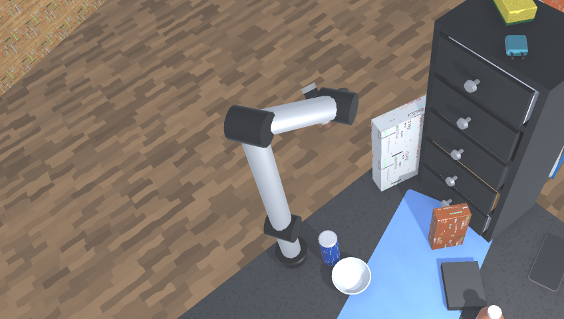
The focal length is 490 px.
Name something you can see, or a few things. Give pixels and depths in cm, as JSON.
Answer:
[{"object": "can", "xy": [329, 247], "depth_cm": 135.0}, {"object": "box", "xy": [463, 286], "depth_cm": 132.3}, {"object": "phone", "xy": [549, 264], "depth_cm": 134.5}]

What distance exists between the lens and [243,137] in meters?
0.981

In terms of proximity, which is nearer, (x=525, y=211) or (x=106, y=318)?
(x=525, y=211)

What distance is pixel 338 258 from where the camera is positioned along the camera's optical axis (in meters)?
1.440

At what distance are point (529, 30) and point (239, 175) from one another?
6.469 ft

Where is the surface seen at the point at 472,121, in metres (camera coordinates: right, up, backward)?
(0.442, 0.087, -1.131)

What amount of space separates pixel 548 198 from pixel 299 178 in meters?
1.254

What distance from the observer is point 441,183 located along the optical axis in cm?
142.4

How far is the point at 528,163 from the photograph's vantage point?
1129mm

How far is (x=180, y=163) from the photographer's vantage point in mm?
2905

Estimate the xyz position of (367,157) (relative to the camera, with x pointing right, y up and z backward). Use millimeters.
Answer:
(475, 9, -2711)

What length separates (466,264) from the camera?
135.7 centimetres

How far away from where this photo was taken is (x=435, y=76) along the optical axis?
3.798 feet

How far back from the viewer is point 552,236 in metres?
1.387

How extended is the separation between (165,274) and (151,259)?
12.8cm

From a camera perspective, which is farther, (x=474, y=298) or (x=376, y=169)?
(x=376, y=169)

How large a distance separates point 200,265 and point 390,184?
129.3 cm
